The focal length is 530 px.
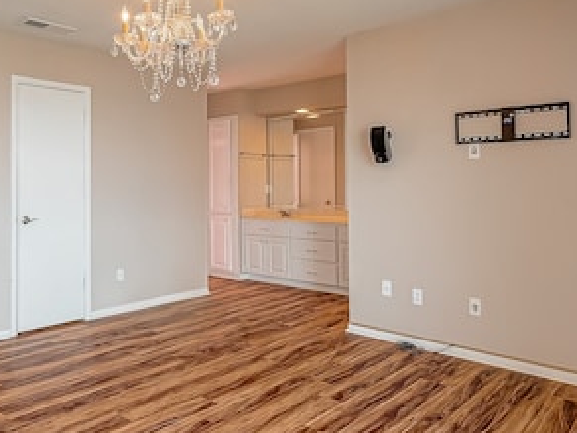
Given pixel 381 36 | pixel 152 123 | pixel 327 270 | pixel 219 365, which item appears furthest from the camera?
pixel 327 270

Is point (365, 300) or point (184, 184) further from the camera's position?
point (184, 184)

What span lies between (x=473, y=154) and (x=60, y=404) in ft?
10.6

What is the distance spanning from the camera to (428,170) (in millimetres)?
4291

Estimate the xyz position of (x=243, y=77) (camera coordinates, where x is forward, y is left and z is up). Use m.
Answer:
(6.19, 0.58, 1.67)

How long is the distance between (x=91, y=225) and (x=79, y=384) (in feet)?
6.06

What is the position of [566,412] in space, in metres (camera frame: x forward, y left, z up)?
(3.34, -1.47, -1.06)

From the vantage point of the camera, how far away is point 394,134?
443 centimetres

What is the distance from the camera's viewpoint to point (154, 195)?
5303mm

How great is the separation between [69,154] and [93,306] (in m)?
1.44

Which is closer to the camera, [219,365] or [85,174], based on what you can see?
[219,365]

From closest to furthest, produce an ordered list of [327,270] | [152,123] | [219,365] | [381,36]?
1. [219,365]
2. [381,36]
3. [152,123]
4. [327,270]

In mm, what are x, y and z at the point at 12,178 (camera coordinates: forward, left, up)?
(4069, 2324, 319)

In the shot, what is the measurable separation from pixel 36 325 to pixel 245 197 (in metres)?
3.43

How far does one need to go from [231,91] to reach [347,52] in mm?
2756

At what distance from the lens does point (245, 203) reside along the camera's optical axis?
711 centimetres

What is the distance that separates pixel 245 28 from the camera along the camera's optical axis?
4.22m

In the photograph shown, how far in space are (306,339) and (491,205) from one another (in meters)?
1.72

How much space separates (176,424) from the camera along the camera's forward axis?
2.79 metres

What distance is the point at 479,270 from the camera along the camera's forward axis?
4118mm

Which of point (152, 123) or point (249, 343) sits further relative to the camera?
point (152, 123)

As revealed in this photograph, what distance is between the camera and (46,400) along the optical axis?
9.75 ft

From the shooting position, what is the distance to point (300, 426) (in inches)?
114
